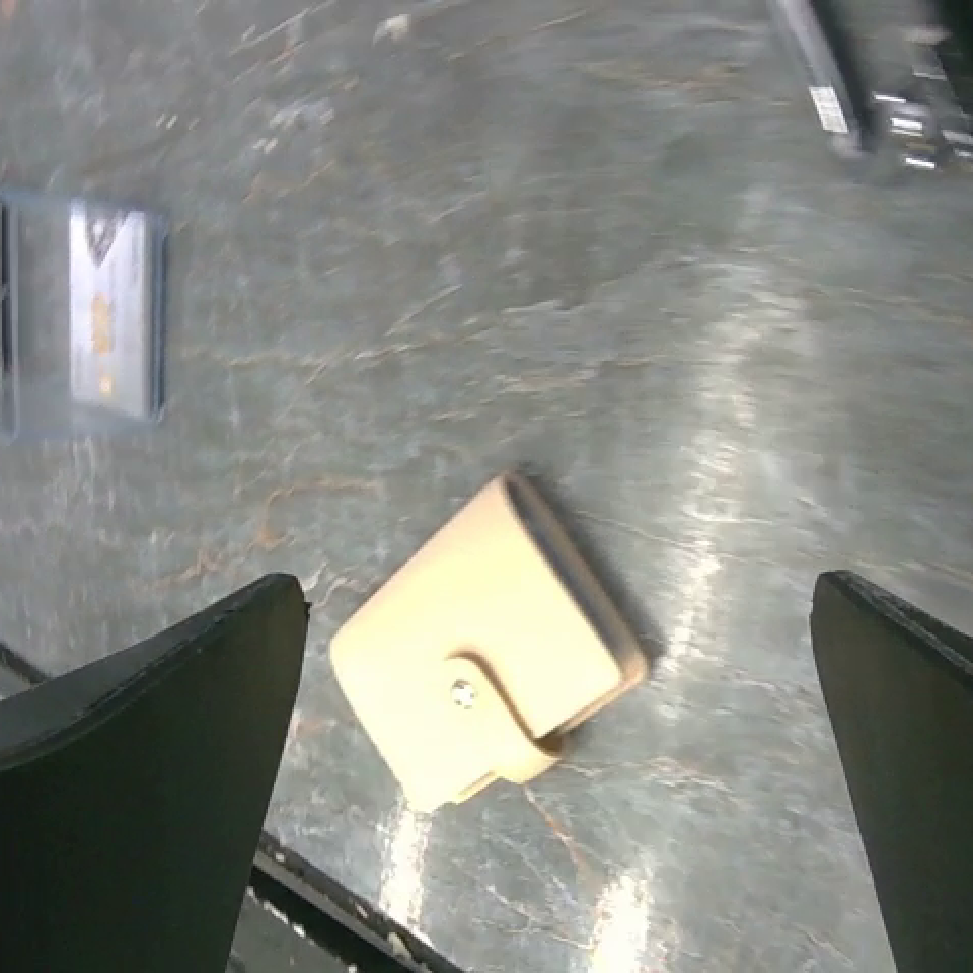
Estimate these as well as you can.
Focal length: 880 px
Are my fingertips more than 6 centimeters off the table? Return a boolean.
true
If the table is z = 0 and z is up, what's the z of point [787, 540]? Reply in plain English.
Its height is 0.0 centimeters.
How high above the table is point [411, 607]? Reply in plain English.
Its height is 1.8 centimeters.
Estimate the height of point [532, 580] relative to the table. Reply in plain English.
Its height is 1.9 centimeters.
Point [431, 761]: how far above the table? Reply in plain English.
It's 1.9 centimeters up.
